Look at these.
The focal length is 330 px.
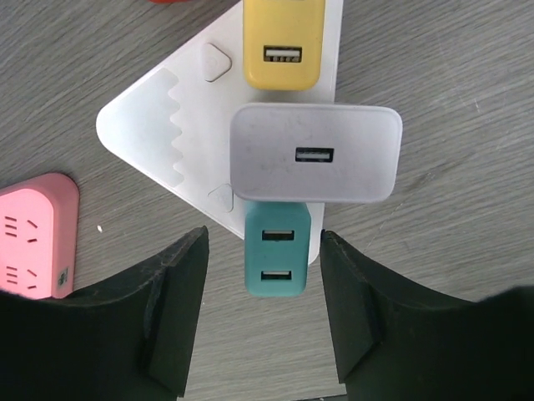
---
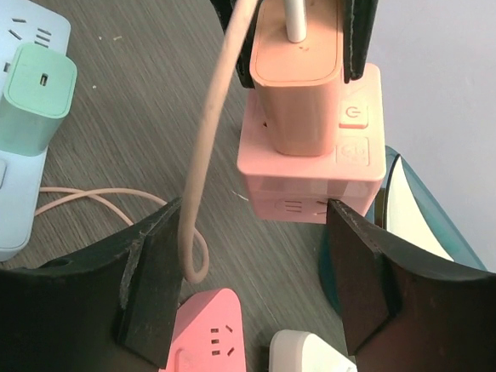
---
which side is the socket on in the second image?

Left.

